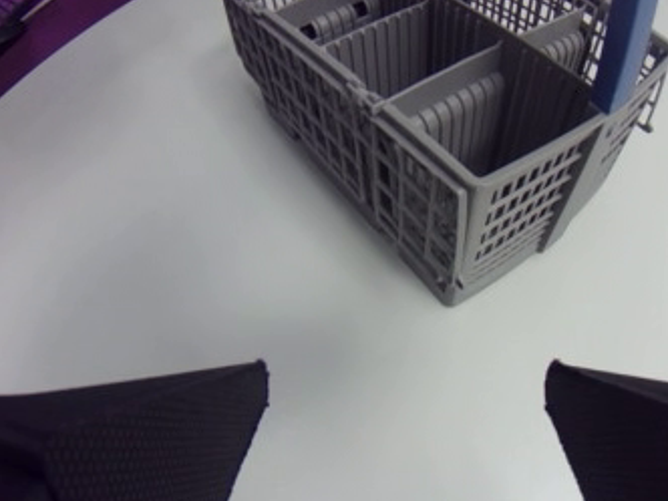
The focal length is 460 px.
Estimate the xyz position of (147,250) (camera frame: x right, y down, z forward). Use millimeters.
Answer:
(-127, 0, 293)

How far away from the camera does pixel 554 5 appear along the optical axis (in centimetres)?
21.3

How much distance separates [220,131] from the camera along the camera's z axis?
336 mm

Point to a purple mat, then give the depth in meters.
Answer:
(55,25), 0.525 meters

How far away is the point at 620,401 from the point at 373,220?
0.20 m

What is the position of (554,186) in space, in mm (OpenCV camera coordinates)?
(90, -27, 173)

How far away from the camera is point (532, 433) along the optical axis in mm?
201

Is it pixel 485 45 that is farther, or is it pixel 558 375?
pixel 485 45

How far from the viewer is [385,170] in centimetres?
18.7

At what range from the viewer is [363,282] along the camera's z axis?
10.12 inches

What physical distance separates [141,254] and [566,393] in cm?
27.6

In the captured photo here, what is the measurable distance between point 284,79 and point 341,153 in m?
0.06

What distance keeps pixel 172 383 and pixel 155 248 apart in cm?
23.7

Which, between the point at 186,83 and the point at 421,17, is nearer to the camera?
the point at 421,17

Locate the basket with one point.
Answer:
(431, 119)

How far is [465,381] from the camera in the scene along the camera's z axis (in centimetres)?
22.1

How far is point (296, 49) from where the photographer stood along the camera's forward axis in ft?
0.66

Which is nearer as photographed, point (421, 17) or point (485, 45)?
point (485, 45)

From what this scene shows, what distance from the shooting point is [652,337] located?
8.27 inches
